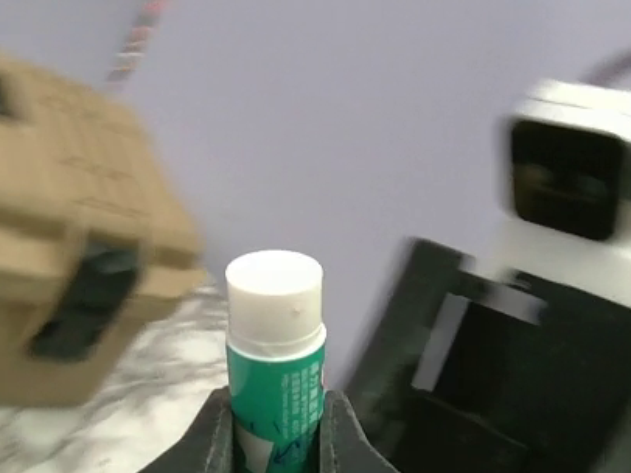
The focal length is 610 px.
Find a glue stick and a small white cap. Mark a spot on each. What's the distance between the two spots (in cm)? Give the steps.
Glue stick: at (277, 335), depth: about 10.7 cm
Small white cap: at (272, 285), depth: about 10.6 cm
Gap across the image: about 0.9 cm
Depth gap = 10.7 - 10.6 = 0.1 cm
Straight-line distance = sqrt(gap across the image^2 + depth gap^2) = sqrt(0.9^2 + 0.1^2) = 0.9 cm
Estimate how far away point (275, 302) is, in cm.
10.4
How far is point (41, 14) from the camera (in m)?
0.74
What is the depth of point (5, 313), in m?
0.44
